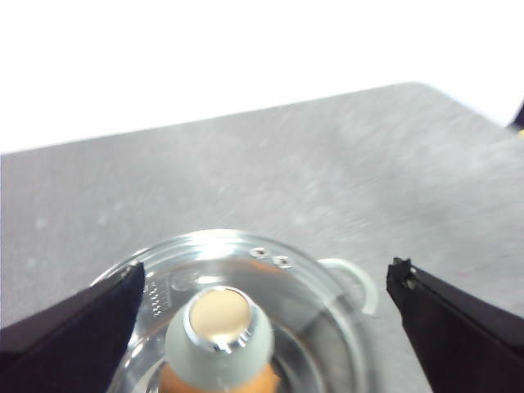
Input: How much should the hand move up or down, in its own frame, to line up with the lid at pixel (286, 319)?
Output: down: 16.8 centimeters
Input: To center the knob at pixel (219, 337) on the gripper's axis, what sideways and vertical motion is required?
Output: left: 2.9 centimeters, down: 8.3 centimeters
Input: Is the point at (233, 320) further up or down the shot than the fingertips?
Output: down
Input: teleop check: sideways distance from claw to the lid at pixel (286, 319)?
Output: right: 1.8 centimeters
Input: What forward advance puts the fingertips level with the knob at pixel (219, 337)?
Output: roughly 6.2 centimeters
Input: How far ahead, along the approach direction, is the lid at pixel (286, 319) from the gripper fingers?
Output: roughly 18.3 centimeters
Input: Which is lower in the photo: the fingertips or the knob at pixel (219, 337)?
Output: the knob at pixel (219, 337)
